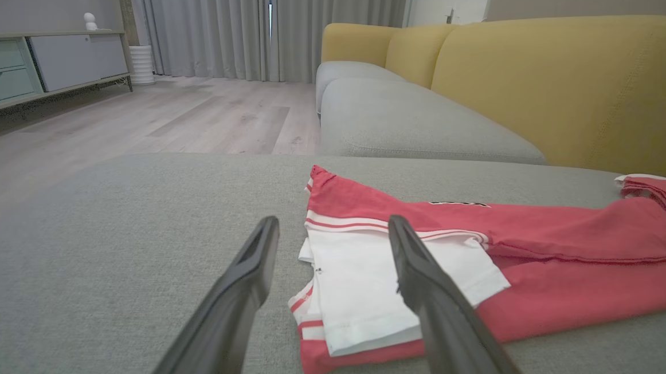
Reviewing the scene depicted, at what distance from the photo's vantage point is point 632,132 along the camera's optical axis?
611 millimetres

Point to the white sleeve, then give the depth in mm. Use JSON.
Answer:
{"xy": [361, 281], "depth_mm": 201}

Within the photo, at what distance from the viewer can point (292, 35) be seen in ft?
11.040

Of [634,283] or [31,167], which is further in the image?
[31,167]

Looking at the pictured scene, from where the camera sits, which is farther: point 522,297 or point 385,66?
point 385,66

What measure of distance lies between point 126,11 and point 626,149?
142.25 inches

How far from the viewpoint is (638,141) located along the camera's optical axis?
0.619 metres

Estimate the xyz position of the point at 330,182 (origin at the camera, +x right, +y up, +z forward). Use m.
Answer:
(-0.003, 0.004, 0.276)

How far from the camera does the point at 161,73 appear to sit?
135.91 inches

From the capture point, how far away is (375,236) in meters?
0.243

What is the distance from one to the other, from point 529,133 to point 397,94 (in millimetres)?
479

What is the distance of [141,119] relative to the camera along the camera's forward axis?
1821 millimetres

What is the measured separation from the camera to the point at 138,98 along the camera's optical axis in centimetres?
231.5

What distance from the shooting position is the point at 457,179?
399 mm

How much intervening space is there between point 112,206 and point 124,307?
0.156 m

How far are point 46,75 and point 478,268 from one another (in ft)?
8.105

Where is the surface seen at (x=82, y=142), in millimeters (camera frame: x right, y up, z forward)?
(-1302, 231, 1417)
